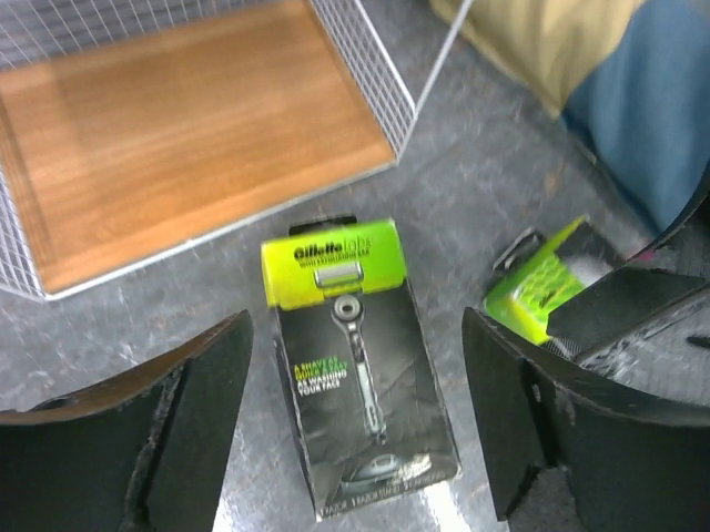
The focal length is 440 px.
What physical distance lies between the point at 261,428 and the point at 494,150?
0.32 m

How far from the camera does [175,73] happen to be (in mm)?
370

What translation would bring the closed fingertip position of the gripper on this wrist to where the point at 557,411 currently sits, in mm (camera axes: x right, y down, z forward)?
(37, 7, -72)

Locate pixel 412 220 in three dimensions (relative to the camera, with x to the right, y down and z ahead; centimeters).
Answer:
(4.4, -4.1, 38.1)

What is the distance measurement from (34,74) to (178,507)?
40.4cm

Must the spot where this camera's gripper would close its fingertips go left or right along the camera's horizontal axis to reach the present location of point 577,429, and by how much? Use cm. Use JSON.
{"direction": "right", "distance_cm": 3.7}

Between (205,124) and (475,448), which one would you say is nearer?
(475,448)

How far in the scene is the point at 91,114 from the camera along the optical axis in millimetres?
349

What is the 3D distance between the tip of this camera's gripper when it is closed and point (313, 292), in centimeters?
15.3

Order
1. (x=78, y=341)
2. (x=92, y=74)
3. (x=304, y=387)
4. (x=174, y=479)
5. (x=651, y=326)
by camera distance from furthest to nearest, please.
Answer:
(x=92, y=74), (x=78, y=341), (x=304, y=387), (x=651, y=326), (x=174, y=479)

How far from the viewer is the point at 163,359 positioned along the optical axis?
0.330 feet

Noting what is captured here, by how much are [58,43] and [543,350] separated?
434mm

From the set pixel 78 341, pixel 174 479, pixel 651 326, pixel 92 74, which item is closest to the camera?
pixel 174 479

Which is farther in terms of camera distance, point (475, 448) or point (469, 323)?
point (475, 448)

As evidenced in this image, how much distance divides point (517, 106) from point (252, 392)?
362 millimetres

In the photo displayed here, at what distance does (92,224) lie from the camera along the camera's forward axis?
32.6cm

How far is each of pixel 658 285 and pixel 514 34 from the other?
278 mm

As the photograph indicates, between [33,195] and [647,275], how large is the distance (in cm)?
40.8

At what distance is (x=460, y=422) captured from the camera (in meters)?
0.34

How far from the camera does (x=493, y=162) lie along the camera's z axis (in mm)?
408

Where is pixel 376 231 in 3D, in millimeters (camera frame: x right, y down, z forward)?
(11, -27, 318)

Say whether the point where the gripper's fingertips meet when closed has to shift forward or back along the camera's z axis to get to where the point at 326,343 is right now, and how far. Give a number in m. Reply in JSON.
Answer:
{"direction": "forward", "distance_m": 0.143}

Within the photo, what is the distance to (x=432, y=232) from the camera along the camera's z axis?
0.38 metres

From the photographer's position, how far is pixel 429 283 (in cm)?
36.8

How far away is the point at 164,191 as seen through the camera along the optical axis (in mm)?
341

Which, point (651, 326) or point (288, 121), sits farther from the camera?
point (288, 121)

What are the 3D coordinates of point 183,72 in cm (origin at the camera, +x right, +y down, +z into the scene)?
(-15.3, -16.8, 37.1)
